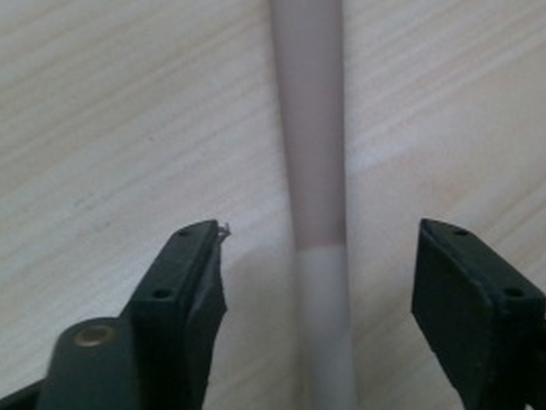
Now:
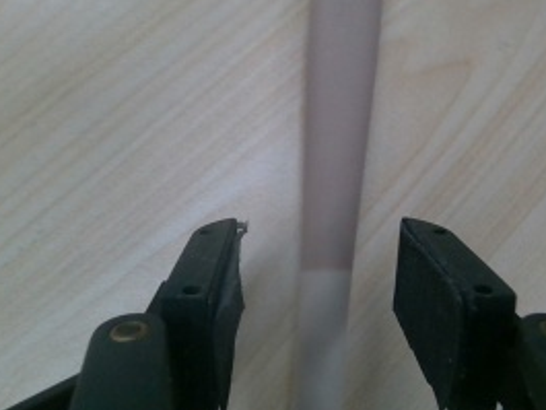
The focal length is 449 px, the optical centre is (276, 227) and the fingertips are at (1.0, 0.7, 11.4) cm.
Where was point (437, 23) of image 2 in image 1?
out of view
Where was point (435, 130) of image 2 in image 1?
out of view
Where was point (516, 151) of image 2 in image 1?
out of view
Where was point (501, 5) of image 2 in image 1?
out of view
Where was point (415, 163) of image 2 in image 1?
out of view
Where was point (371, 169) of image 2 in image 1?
[532, 157]
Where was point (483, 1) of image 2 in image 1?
out of view
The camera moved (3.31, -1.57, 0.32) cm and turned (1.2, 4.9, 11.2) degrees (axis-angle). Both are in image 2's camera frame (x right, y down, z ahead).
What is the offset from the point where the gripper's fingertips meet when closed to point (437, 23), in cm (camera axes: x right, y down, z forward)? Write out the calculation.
Match in image 1: out of view, so can't triangulate
Estimated depth: about 15.4 cm
Right of the camera = (x - centre x) * depth / focal length = (437 - 276) * 15.4 / 449 = 5.5 cm
Down from the camera = (y - centre y) * depth / focal length = (23 - 227) * 15.4 / 449 = -7.0 cm
From the fingertips = (right, down, depth) - fingertips = (5.5, -7.0, 15.4) - (1.0, 0.7, 11.4) = (4.5, -7.7, 4.0) cm
If I closed now, would that point be between the fingertips? no
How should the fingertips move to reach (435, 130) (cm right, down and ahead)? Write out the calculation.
Match in image 1: out of view, so can't triangulate
Estimated depth: about 14.6 cm
Right of the camera = (x - centre x) * depth / focal length = (435 - 276) * 14.6 / 449 = 5.2 cm
Down from the camera = (y - centre y) * depth / focal length = (130 - 227) * 14.6 / 449 = -3.2 cm
From the fingertips = (right, down, depth) - fingertips = (5.2, -3.2, 14.6) - (1.0, 0.7, 11.4) = (4.2, -3.9, 3.2) cm
If I closed now, would that point be between the fingertips? no
